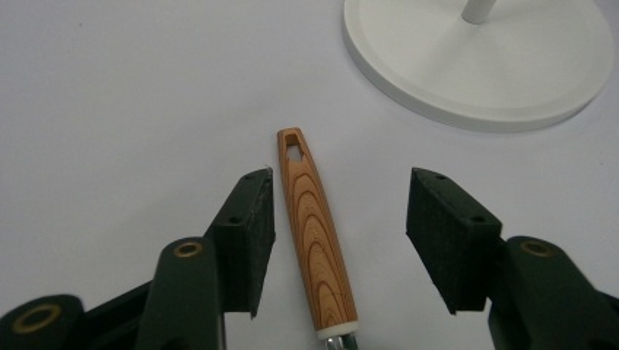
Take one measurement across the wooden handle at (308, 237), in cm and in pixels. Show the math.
Actual size ~ 2.2 cm
Endpoints: (294, 241), (335, 231)
Size in the image = sqrt((335 - 294)**2 + (241 - 231)**2) = 42 px
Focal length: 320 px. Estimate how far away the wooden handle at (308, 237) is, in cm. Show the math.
Depth = focal length * actual size / size in the image = 320 * 2.2 / 42 = 16.8 cm
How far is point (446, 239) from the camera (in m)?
0.08
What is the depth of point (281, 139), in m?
0.20
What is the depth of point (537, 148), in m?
0.21
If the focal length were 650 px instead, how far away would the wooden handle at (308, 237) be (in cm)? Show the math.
Depth = focal length * actual size / size in the image = 650 * 2.2 / 42 = 34.0 cm
